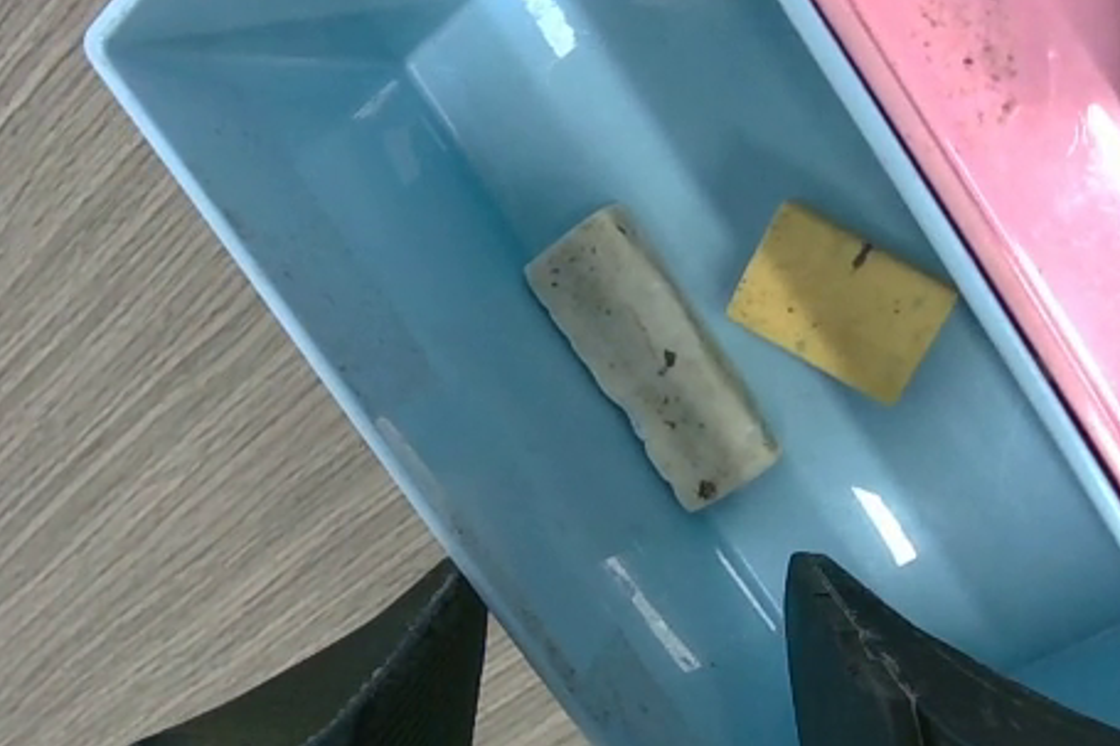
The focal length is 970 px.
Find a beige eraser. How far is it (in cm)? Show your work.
Pixel: (624, 316)
Opposite edges: (566, 233), (739, 486)
Apparent size = sqrt((739 - 566)^2 + (486 - 233)^2) = 306 px
True size ≈ 5.5 cm
Distance from the camera = focal length * true size / apparent size = 970 * 5.5 / 306 = 17.4 cm
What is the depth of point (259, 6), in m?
0.126
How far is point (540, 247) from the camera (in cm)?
18.1
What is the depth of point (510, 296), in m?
0.172
